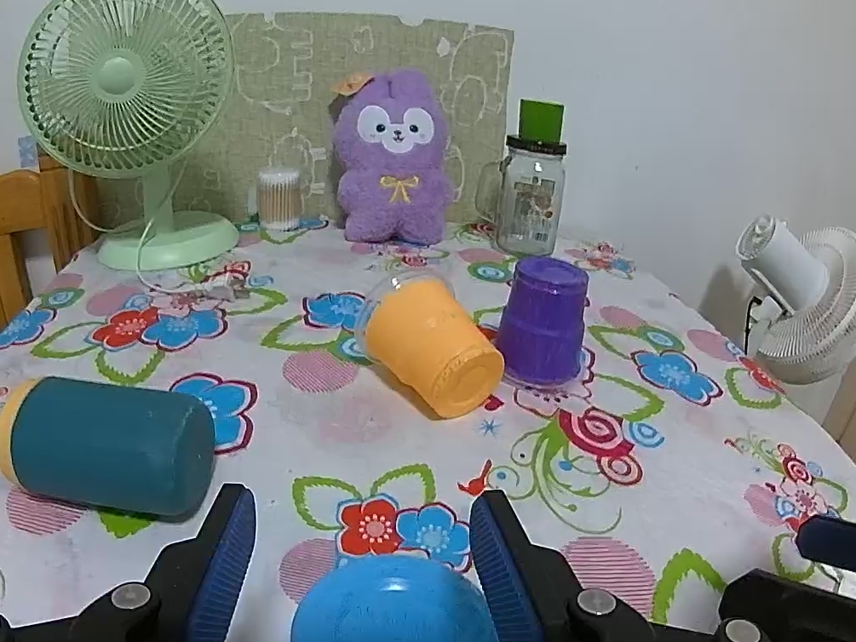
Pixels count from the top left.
Physically, between the orange cup at column 435, row 348 and the plush purple toy at column 392, row 163, the wider object is the plush purple toy.
the depth move for the purple cup at column 546, row 321 to reach the plush purple toy at column 392, row 163, relative to the camera, is farther
Carrying the green desk fan at column 130, row 107 to the plush purple toy at column 392, row 163 means a horizontal move to the right in the frame.
the depth move for the dark teal cup at column 111, row 444 to reach the plush purple toy at column 392, row 163, relative to the camera, is farther
direction to move the dark teal cup at column 111, row 444 to reach the plush purple toy at column 392, row 163, left or right: right
Compared with the dark teal cup at column 111, row 444, the purple cup at column 546, row 321 sits to the right in the photo.
In camera directions, the orange cup at column 435, row 348 must be moved to the plush purple toy at column 392, row 163 by 0.7 centimetres left, 22.0 centimetres up and 26.5 centimetres forward.
